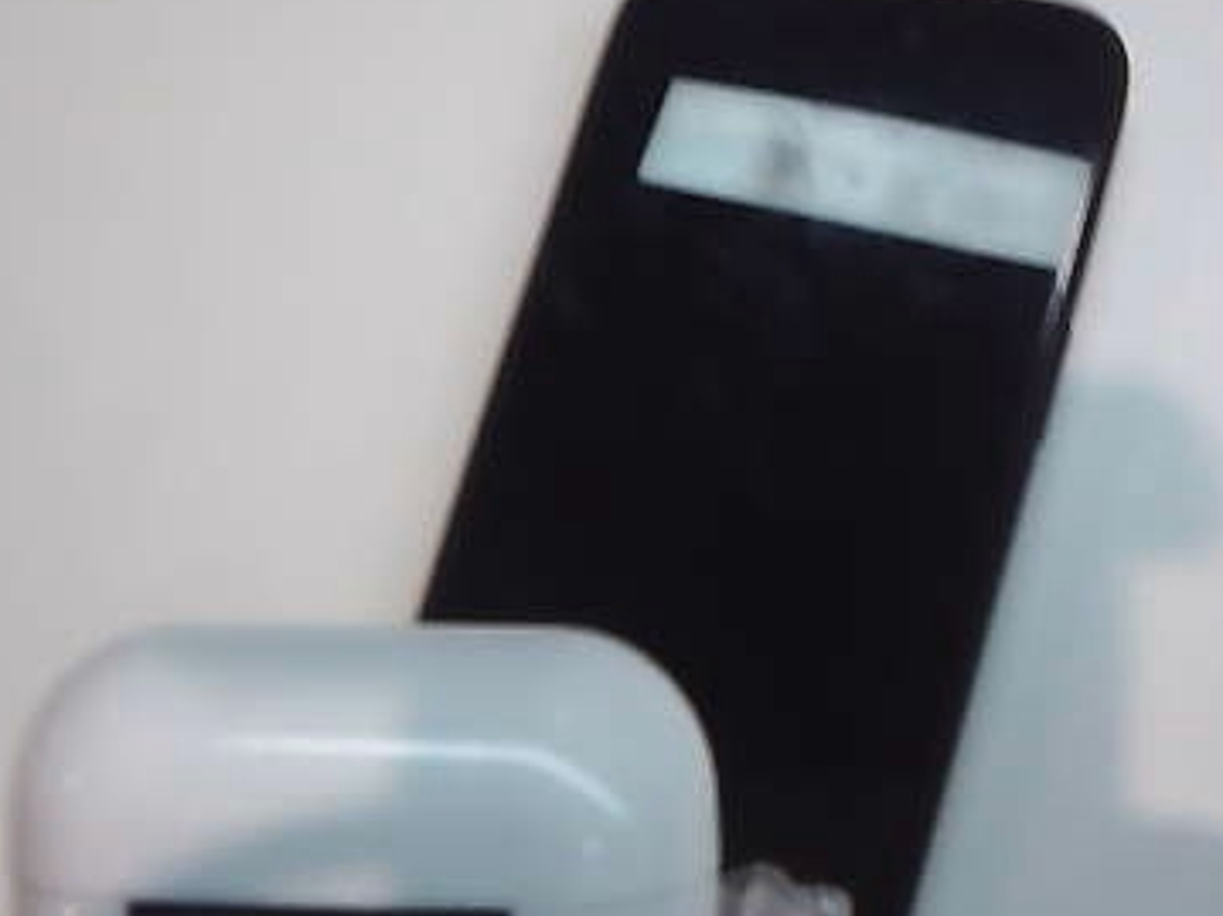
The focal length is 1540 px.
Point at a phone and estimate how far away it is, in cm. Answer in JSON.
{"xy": [754, 447], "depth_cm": 22.9}
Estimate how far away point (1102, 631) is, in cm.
22.0
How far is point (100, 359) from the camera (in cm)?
27.7
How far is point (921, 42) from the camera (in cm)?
23.7
